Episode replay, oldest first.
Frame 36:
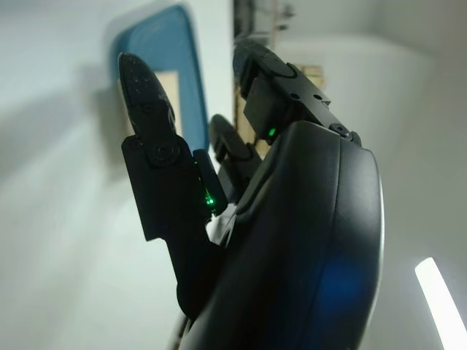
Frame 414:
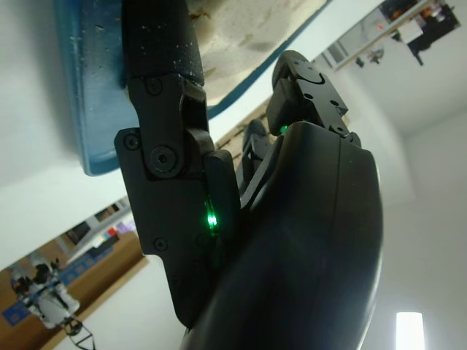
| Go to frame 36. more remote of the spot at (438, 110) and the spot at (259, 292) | The spot at (438, 110). |
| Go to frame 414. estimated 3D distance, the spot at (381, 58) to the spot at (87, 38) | 4.11 m. |
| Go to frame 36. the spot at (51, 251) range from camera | 0.15 m. |
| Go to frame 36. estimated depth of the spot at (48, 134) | 0.14 m. |
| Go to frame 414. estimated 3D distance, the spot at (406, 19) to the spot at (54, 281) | 4.74 m. |
